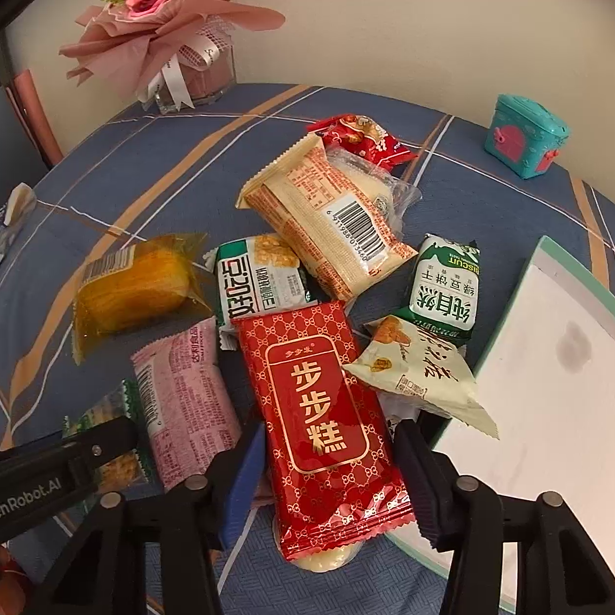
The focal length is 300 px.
More than 2 centimeters wide: is that true of the red crinkled snack pouch located at (340, 490)? Answer yes or no. yes
Report the point-to-point distance between the green packet located at (444, 288) and the red crinkled snack pouch located at (340, 490). Tell me briefly. roughly 12.1 centimeters
Need to know the nearer one: the barcode located at (353, 219) or the red crinkled snack pouch located at (340, 490). Tell me briefly. The red crinkled snack pouch, I think.
